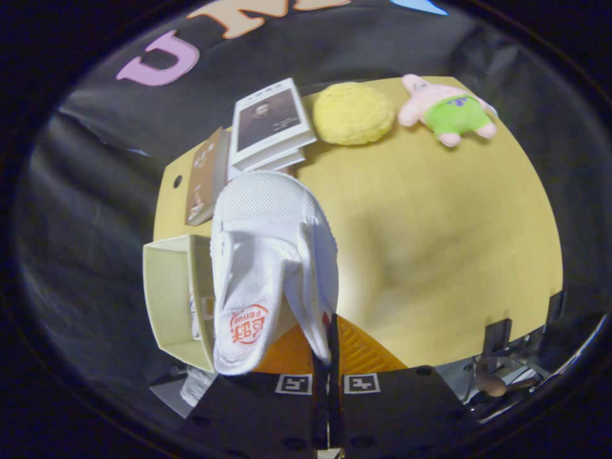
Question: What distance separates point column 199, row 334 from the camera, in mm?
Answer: 234mm

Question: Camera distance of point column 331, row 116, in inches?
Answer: 12.6in

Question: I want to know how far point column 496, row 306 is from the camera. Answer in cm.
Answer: 19.8cm

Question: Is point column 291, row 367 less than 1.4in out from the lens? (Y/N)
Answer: N

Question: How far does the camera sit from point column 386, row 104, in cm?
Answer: 28.9cm

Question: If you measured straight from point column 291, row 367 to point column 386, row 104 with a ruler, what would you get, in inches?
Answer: 16.5in

